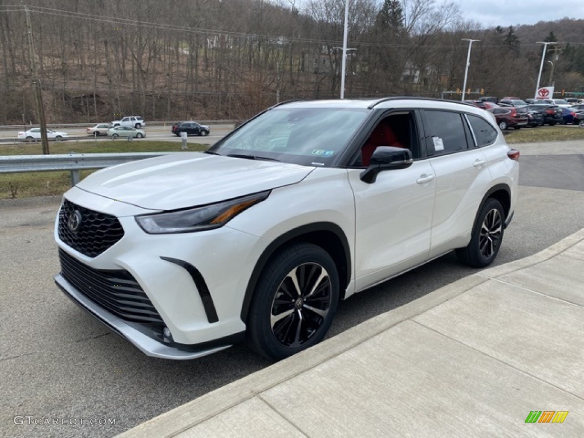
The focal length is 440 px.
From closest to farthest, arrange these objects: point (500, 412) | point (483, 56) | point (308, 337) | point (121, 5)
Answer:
point (500, 412), point (308, 337), point (121, 5), point (483, 56)

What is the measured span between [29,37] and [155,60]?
49.8 meters

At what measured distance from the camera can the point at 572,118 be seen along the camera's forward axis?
34.6 m

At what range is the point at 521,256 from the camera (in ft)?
18.1

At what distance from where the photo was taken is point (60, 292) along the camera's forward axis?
415cm

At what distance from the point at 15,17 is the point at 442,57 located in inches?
2558

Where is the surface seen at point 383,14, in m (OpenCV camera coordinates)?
(15.15, -33.85, 73.38)

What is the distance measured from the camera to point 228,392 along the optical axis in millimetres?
2451

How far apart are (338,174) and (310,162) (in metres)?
0.25

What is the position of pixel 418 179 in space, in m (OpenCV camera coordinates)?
(1.07, -0.34, 3.77)

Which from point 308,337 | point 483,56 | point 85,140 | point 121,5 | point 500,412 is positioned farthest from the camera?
point 483,56

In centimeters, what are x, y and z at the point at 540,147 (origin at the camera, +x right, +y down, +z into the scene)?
(1096, -316, 1956)

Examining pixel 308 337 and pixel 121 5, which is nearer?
pixel 308 337

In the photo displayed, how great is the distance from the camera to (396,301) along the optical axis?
4176 millimetres

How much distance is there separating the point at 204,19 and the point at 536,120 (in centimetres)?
5428

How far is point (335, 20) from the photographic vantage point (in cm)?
6812

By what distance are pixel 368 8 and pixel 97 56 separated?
4152 centimetres

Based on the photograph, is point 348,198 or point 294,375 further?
point 348,198

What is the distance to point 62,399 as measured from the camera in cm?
265

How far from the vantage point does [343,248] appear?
10.6 feet

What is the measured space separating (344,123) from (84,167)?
20.5 feet

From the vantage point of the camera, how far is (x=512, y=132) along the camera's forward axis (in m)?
27.1

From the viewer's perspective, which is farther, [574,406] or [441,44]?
[441,44]
